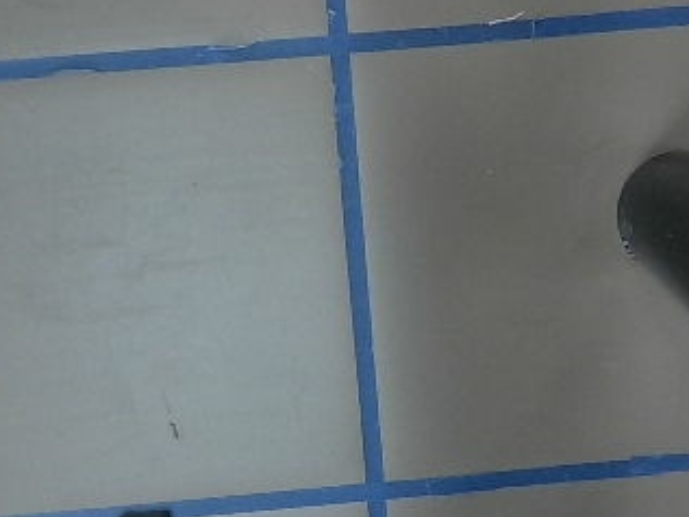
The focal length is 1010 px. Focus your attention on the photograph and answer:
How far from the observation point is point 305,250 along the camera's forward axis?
1.717ft

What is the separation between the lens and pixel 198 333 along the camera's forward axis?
1.754 ft

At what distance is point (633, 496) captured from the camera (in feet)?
1.803

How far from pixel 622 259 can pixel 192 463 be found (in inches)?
9.90

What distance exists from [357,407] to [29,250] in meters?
0.188

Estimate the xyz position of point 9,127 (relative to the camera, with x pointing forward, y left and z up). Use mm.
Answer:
(512, 168, 67)

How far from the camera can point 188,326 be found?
534 mm

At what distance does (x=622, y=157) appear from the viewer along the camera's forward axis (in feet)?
1.669

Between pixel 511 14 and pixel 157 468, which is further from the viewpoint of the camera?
pixel 157 468

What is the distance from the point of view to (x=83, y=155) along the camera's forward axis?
0.514 m

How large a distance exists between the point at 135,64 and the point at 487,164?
18.5 cm

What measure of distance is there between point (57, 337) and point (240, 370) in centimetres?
9.6

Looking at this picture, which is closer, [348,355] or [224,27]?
[224,27]

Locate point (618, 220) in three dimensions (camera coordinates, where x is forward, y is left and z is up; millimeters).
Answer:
(512, -141, 19)

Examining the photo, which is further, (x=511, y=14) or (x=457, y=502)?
(x=457, y=502)

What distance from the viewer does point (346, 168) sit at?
0.513 m

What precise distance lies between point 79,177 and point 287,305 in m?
0.125

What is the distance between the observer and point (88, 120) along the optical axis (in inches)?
20.10

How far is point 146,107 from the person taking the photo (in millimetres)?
508

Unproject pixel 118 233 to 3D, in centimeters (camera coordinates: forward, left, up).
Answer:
(52.3, 11.5, 1.3)

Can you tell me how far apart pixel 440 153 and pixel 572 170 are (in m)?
0.069
